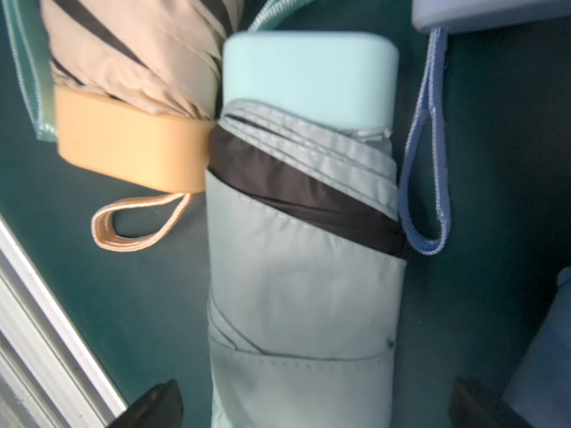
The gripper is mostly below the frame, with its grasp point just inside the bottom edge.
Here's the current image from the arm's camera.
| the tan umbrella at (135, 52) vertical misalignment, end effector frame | 93 mm up |
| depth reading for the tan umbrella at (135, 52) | 80 mm |
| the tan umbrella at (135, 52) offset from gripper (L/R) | 52 mm left |
